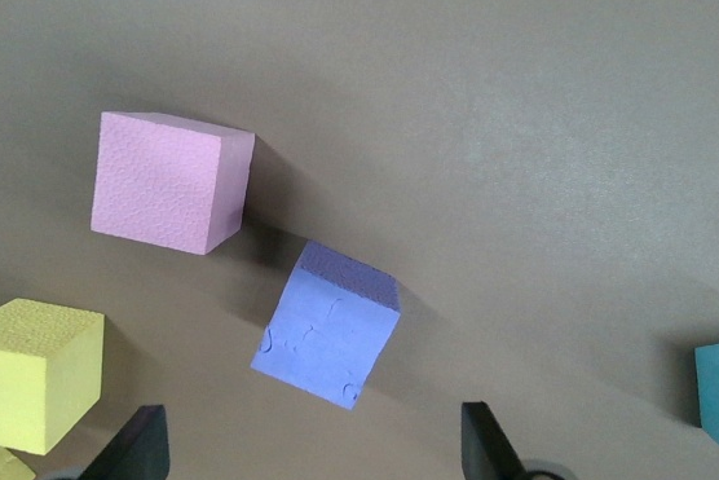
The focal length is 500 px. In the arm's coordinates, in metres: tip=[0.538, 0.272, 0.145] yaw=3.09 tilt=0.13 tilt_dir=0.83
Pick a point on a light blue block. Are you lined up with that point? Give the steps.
Light blue block: at (332, 324)
Where the gripper would land: (339, 308)
Gap right in the image ≈ -0.004 m
Gap up in the image ≈ -0.008 m
Image right, in the arm's axes = (cos(yaw), sin(yaw)) = (cos(3.09), sin(3.09)) = (-0.999, 0.052)
Image up, in the arm's axes = (-sin(yaw), cos(yaw)) = (-0.052, -0.999)
Move = gap right * image right + gap up * image up = -0.004 * (-0.999, 0.052) + (-0.008) * (-0.052, -0.999) = (0.004, 0.008) m
New position = tip + move = (0.538, 0.272) + (0.004, 0.008) = (0.542, 0.280) m
Distance to move = sqrt(0.004^2 + 0.008^2) = 0.009 m
Lined up (within 0.02 m)? 0.009 < 0.02, so yes
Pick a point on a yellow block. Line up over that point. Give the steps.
Yellow block: at (22, 368)
Where the gripper would land: (339, 308)
Gap right in the image ≈ -0.174 m
Gap up in the image ≈ -0.036 m
Image right, in the arm's axes = (cos(yaw), sin(yaw)) = (cos(3.09), sin(3.09)) = (-0.999, 0.052)
Image up, in the arm's axes = (-sin(yaw), cos(yaw)) = (-0.052, -0.999)
Move = gap right * image right + gap up * image up = -0.174 * (-0.999, 0.052) + (-0.036) * (-0.052, -0.999) = (0.176, 0.027) m
New position = tip + move = (0.538, 0.272) + (0.176, 0.027) = (0.714, 0.299) m
Distance to move = sqrt(0.176^2 + 0.027^2) = 0.178 m
Lined up to begin with (within 0.02 m)? 0.178 >= 0.02, so no
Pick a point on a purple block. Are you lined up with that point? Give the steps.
Purple block: at (171, 180)
Where the gripper would land: (339, 308)
Gap right in the image ≈ -0.080 m
Gap up in the image ≈ 0.066 m
Image right, in the arm's axes = (cos(yaw), sin(yaw)) = (cos(3.09), sin(3.09)) = (-0.999, 0.052)
Image up, in the arm's axes = (-sin(yaw), cos(yaw)) = (-0.052, -0.999)
Move = gap right * image right + gap up * image up = -0.080 * (-0.999, 0.052) + 0.066 * (-0.052, -0.999) = (0.076, -0.070) m
New position = tip + move = (0.538, 0.272) + (0.076, -0.070) = (0.614, 0.202) m
Distance to move = sqrt(0.076^2 + (-0.070)^2) = 0.103 m
Lined up (within 0.02 m)? 0.103 >= 0.02, so no
